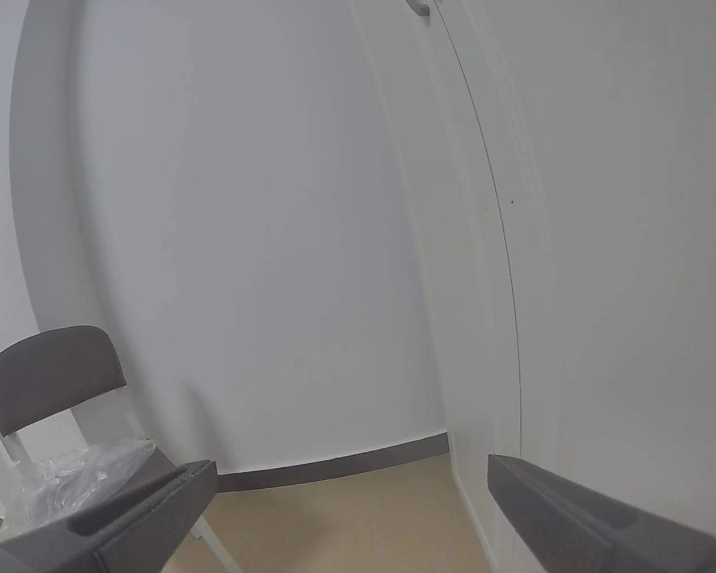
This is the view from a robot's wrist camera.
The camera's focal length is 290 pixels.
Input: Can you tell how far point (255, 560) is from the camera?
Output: 0.614 m.
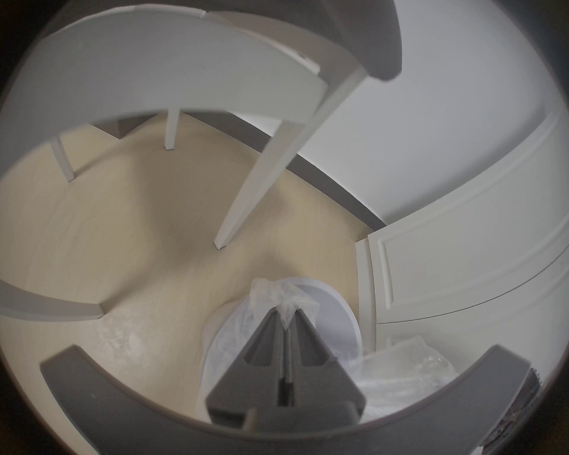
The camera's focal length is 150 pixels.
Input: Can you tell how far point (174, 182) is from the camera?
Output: 0.368 m.
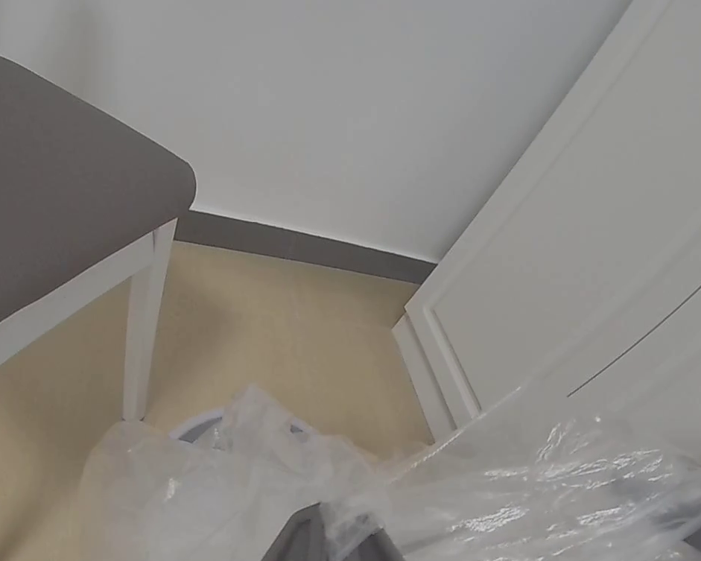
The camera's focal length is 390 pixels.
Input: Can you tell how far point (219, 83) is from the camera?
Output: 0.652 m.
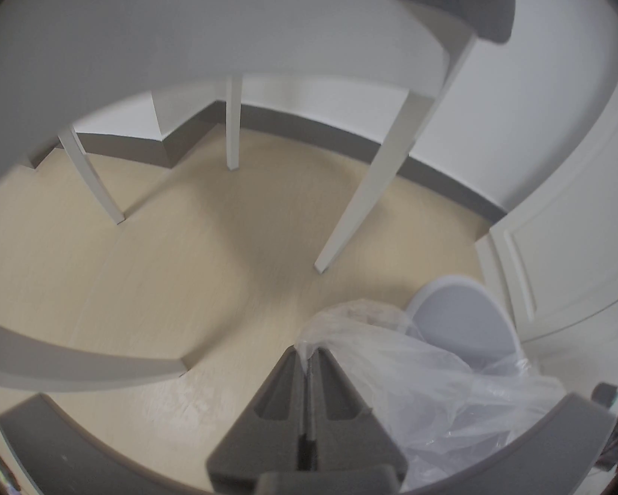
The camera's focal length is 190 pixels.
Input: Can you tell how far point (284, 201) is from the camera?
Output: 0.484 m.
